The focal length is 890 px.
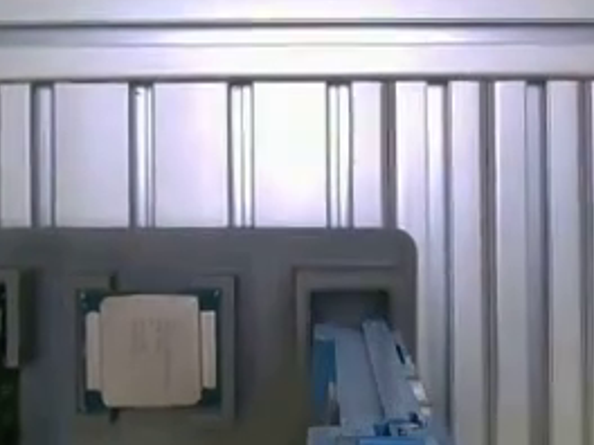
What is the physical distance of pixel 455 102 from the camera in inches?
14.01

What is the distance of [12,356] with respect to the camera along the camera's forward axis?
0.325 metres

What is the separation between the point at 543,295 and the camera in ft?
1.173

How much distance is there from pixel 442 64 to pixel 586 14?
6.3cm

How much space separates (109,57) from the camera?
0.354 m

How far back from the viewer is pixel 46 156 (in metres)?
0.357

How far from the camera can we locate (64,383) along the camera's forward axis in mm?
349

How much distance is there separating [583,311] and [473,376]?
0.052m

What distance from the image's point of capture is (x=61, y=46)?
13.94 inches

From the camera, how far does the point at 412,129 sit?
0.356 meters

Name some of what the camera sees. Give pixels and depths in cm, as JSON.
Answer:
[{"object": "square chip", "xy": [154, 349], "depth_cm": 33.4}]

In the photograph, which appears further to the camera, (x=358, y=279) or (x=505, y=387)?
(x=505, y=387)

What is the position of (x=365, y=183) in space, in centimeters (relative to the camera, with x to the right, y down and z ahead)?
(2.8, -1.6, 35.6)

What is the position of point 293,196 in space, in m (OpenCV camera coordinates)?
(-0.001, -0.011, 0.356)

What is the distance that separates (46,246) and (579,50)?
22.7 cm

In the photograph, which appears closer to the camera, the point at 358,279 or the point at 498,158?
the point at 358,279

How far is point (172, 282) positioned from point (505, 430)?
14.6 centimetres
